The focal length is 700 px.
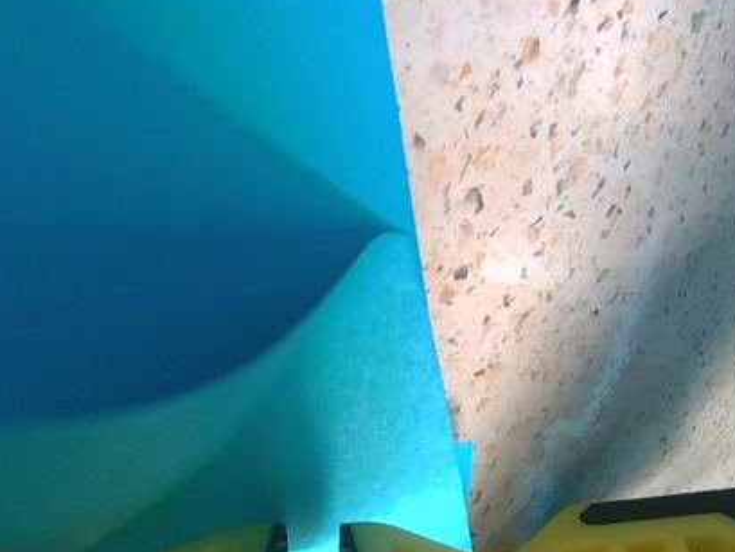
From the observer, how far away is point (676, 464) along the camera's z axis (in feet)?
0.717

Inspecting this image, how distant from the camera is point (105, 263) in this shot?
60 mm

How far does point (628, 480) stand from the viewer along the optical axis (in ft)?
0.629

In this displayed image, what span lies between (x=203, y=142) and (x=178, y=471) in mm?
36

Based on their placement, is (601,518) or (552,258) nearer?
(552,258)

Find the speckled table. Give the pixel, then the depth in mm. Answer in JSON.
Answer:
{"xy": [624, 135], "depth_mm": 114}

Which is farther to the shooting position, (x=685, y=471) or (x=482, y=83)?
(x=685, y=471)

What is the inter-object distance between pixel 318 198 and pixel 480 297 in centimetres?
3.9

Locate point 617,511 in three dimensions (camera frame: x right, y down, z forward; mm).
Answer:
(50, 48, 145)

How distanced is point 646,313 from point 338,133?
0.102m

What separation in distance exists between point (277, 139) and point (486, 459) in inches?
3.18

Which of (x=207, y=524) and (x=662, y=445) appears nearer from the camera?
(x=207, y=524)

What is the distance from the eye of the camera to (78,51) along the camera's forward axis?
52 mm

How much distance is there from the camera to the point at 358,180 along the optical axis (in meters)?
0.076

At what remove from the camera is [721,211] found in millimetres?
156

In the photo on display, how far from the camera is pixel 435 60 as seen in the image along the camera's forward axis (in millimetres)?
78

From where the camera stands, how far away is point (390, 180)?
7.9 cm

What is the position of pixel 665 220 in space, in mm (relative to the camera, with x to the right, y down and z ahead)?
(56, -10, 139)
